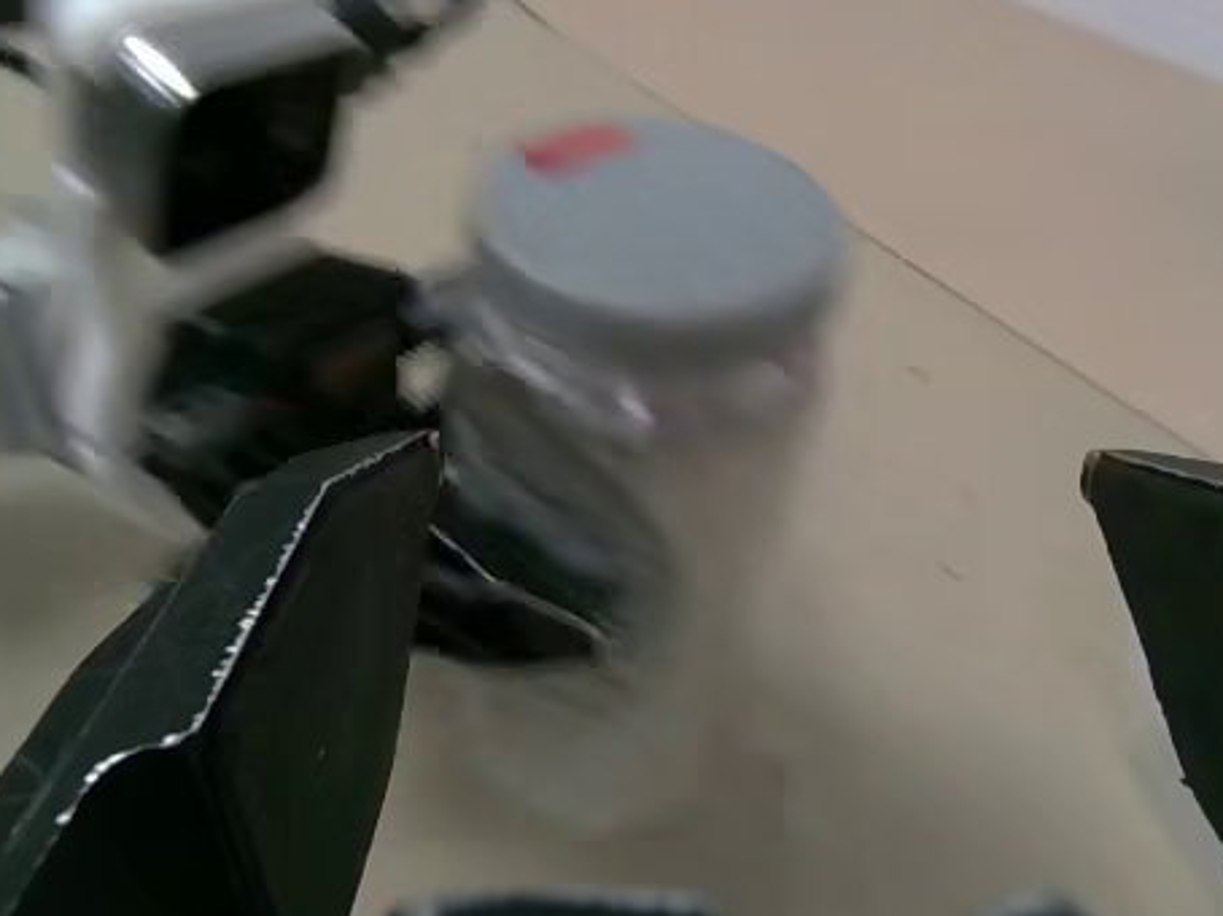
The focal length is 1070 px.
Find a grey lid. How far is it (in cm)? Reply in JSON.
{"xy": [639, 243], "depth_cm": 13.9}
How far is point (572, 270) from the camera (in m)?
0.13
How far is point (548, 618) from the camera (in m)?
0.16
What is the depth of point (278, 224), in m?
0.20
